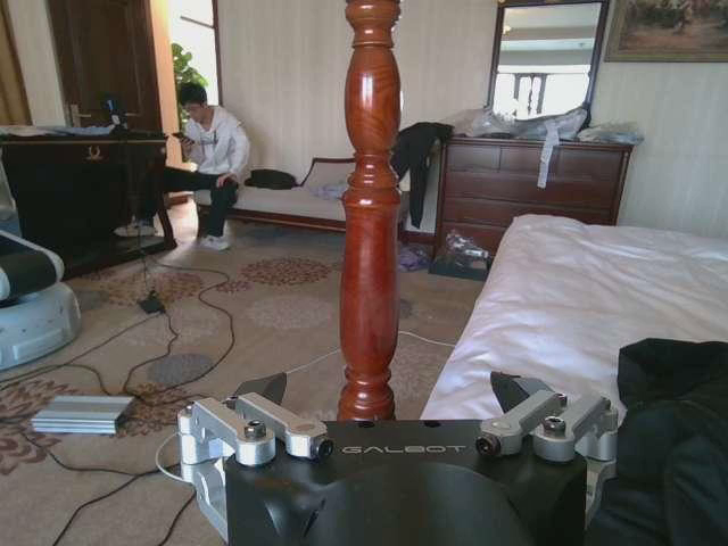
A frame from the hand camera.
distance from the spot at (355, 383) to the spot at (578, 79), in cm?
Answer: 315.8 centimetres or so.
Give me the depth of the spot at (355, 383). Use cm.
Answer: Roughly 74.8 centimetres.
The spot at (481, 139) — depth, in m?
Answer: The spot at (481, 139) sits about 2.995 metres away.
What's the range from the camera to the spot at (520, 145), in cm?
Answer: 290.9 centimetres, roughly.
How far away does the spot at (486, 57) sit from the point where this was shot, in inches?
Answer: I'd estimate 128.5 inches.
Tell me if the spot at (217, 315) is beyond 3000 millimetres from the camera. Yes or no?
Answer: no
